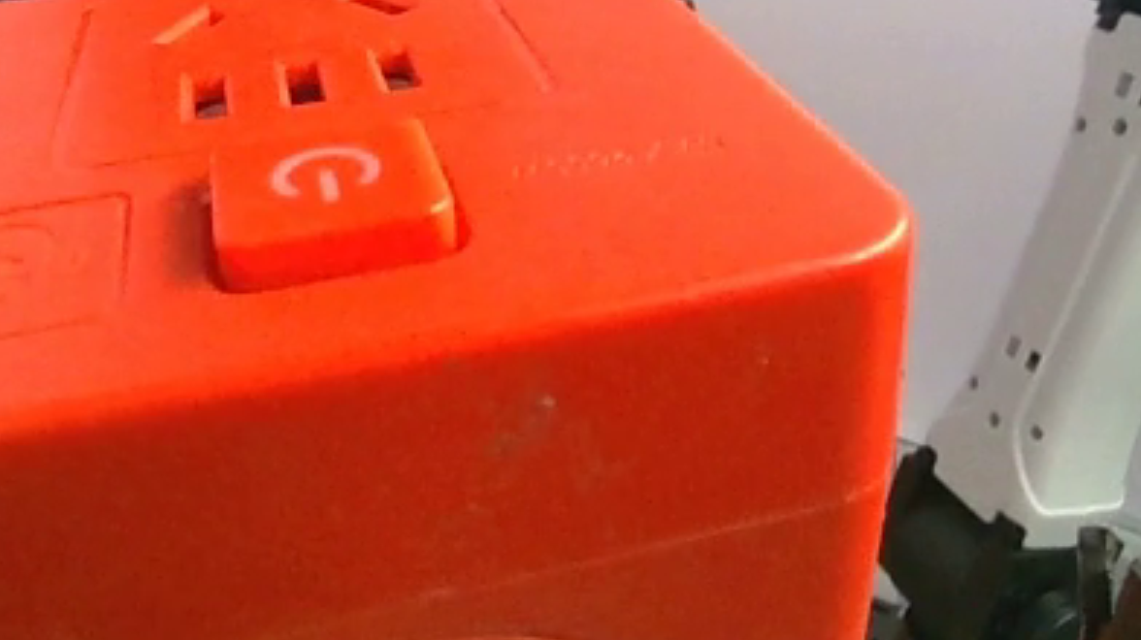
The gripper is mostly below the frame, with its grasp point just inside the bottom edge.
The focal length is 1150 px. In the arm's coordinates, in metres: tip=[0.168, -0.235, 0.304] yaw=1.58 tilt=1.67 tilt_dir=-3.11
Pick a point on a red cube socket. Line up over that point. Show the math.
Red cube socket: at (283, 446)
Spot straight below the gripper: (563, 633)
Error right in the picture ~ -0.022 m
Error up in the picture ~ -0.032 m, ignoring height (the point only appears above the landing spot because of the viewpoint)
Picture right, in the arm's axes = (cos(yaw), sin(yaw)) = (cos(1.58), sin(1.58)) = (-0.009, 1.000)
Picture up, in the arm's axes = (-sin(yaw), cos(yaw)) = (-1.000, -0.009)
Move = error right * picture right + error up * picture up = -0.022 * (-0.009, 1.000) + (-0.032) * (-1.000, -0.009) = (0.032, -0.022) m
Target = tip + move = (0.168, -0.235) + (0.032, -0.022) = (0.200, -0.257) m
Length of the move = sqrt(0.032**2 + (-0.022)**2) = 0.039 m
Lined up to begin with (within 0.02 m)? 0.039 >= 0.02, so no
